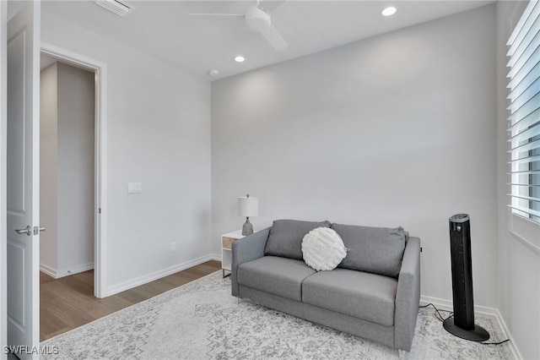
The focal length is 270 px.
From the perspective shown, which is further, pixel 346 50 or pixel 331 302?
pixel 346 50

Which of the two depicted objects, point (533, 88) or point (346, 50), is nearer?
point (533, 88)

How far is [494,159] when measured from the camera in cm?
244

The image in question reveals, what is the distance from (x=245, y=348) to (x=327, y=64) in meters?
3.06

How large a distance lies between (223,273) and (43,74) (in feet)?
12.3

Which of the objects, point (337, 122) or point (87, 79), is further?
point (87, 79)

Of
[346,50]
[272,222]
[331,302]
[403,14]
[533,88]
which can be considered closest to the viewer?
[533,88]

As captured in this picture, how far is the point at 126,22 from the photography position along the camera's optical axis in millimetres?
2703

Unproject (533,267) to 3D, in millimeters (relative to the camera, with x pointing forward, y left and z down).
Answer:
(1641, -1592, 527)

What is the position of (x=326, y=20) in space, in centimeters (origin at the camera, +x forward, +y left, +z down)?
(269, -56, -157)

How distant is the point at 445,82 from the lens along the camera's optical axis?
8.64 ft

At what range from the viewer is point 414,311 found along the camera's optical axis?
2.09 metres

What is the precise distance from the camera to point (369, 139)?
9.86 ft

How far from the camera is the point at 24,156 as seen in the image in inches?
70.1

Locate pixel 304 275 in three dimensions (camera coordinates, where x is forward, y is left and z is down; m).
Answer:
(2.41, -0.30, 0.85)

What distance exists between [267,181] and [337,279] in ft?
5.87

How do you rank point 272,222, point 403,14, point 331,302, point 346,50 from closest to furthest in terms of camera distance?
1. point 331,302
2. point 403,14
3. point 346,50
4. point 272,222

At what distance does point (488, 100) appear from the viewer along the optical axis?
8.09 ft

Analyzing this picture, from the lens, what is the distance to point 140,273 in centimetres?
335

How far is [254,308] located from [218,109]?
292 centimetres

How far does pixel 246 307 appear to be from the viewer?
2.68 m

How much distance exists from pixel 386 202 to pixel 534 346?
1.53 m

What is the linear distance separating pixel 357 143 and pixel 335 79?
2.67 feet
